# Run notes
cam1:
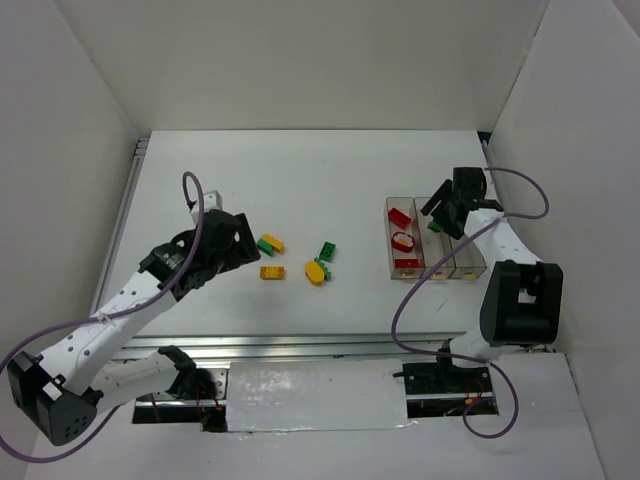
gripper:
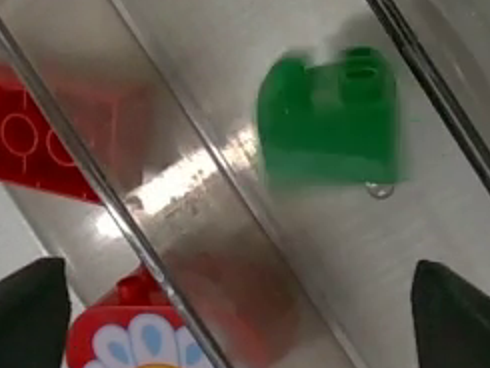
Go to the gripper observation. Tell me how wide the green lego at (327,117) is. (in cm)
3.8 cm
